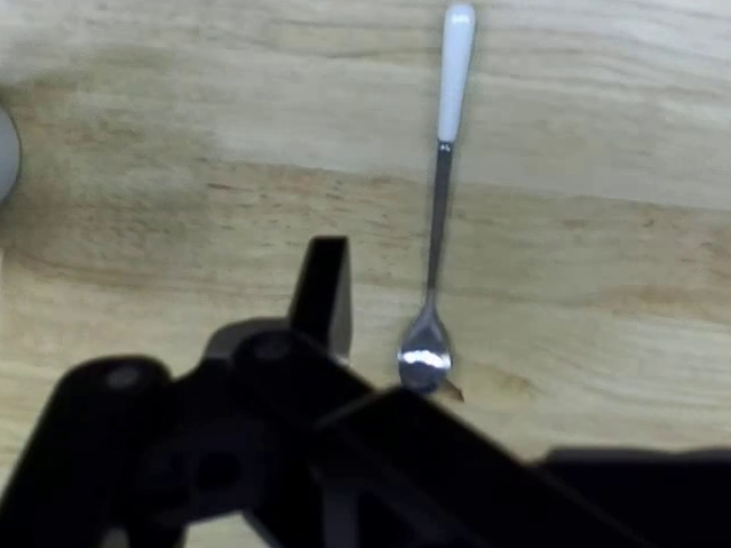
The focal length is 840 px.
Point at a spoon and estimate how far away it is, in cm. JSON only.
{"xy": [426, 358], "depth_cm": 38.4}
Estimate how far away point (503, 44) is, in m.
0.371
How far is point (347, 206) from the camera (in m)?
0.385
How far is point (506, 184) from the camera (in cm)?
37.9
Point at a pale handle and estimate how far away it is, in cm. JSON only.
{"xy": [461, 13], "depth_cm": 36.2}
